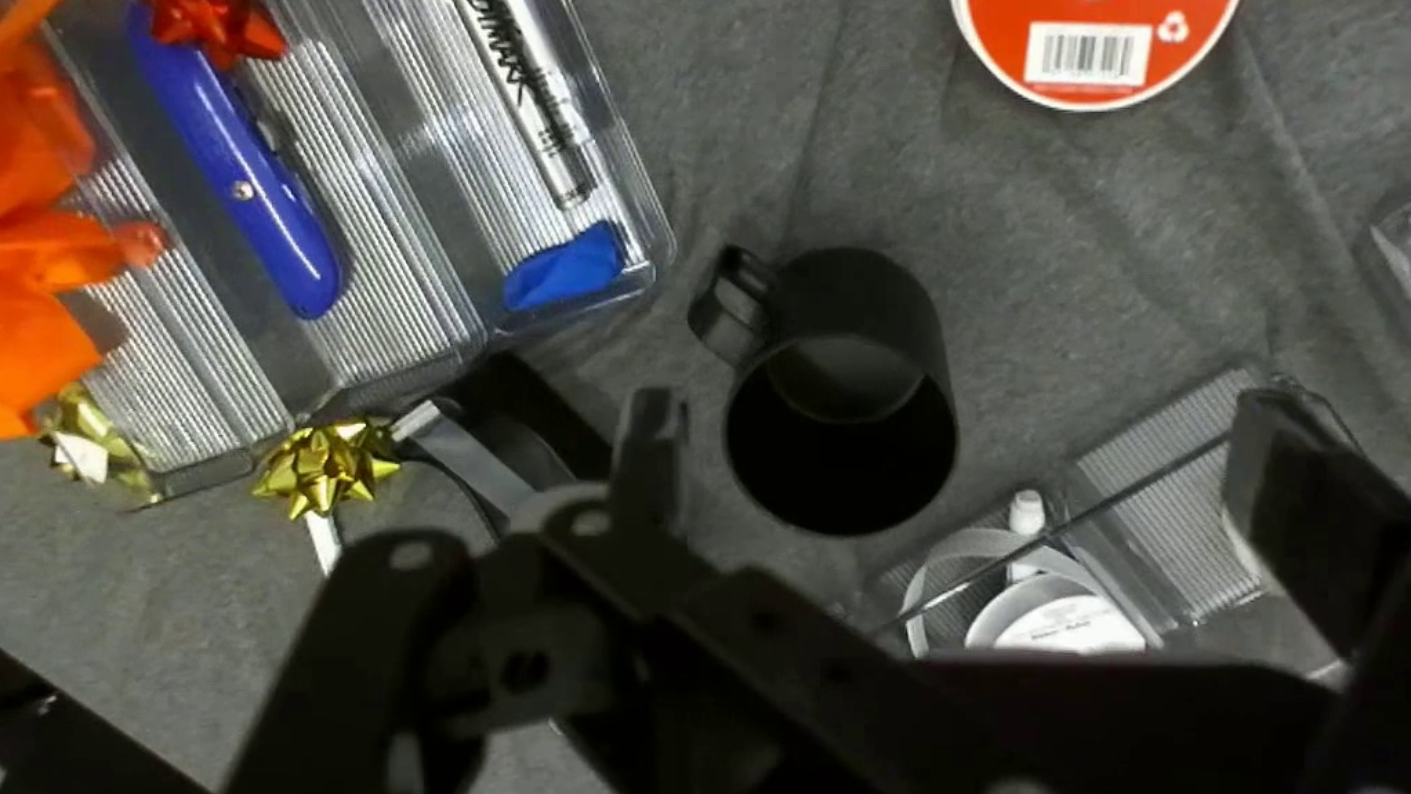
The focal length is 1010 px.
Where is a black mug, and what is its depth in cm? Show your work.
Pixel: (840, 427)
Edges: (796, 258), (874, 532)
Apparent size = √((874 − 796)² + (532 − 258)²) = 285 px
True size ≈ 11.5 cm
Distance from the camera = focal length × true size / apparent size = 1010 × 11.5 / 285 = 40.8 cm
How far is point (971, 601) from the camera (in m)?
0.485
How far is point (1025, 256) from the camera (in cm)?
42.9
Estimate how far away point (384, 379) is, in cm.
44.3
